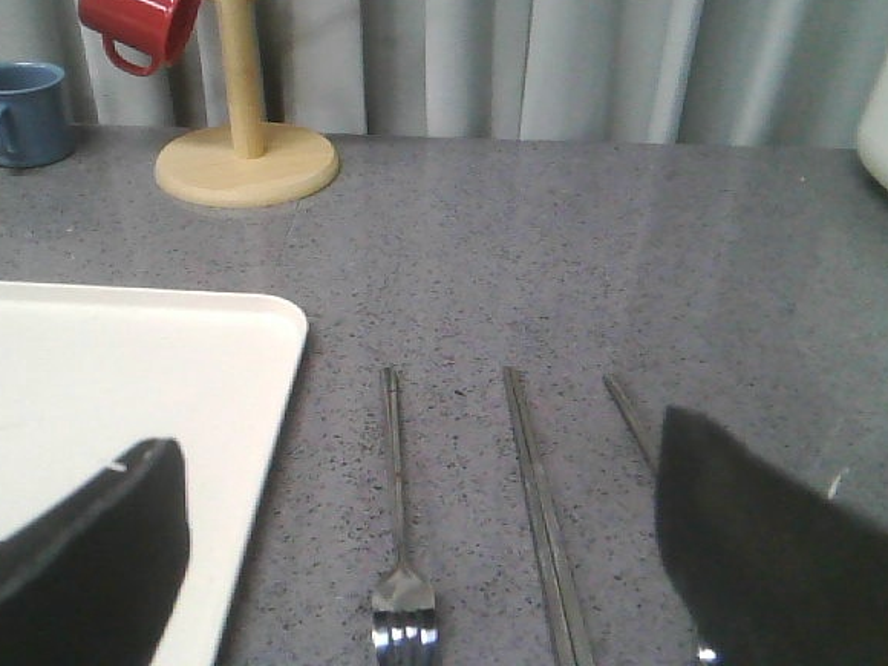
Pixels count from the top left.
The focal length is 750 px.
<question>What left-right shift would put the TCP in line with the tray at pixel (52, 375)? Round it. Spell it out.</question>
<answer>left: twenty centimetres</answer>
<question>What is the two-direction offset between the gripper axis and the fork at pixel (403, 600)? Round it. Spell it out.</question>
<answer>left: one centimetre and down: fifteen centimetres</answer>
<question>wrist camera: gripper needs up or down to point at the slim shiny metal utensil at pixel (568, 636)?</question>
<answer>down</answer>
